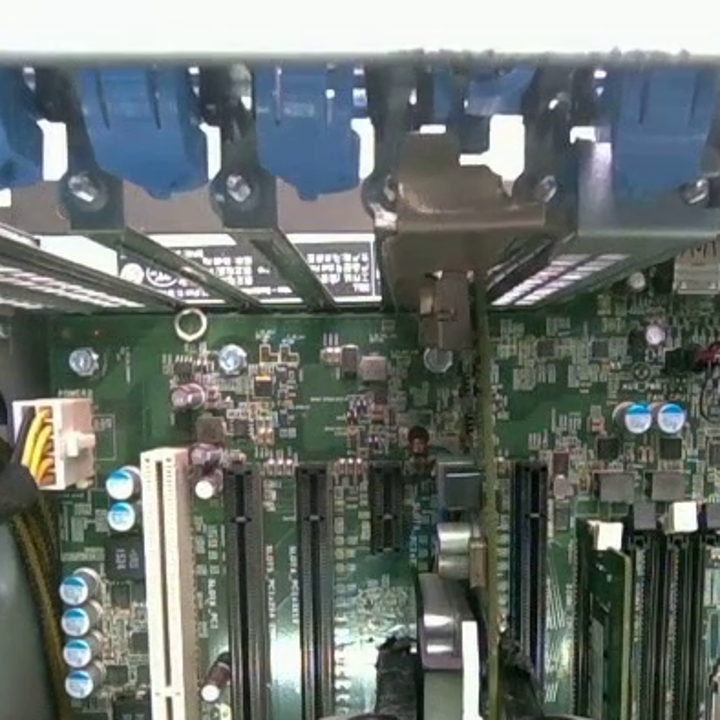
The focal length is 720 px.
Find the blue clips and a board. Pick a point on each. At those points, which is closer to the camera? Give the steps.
Blue clips: at (141, 128), depth ≈ 8.2 cm
Board: at (307, 391), depth ≈ 20.8 cm
Comparison: 8.2 < 20.8
Answer: blue clips
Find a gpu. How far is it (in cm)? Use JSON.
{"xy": [455, 713], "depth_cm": 13.1}
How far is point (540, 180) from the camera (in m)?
0.097
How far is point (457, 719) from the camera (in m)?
0.131
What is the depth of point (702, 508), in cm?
19.8
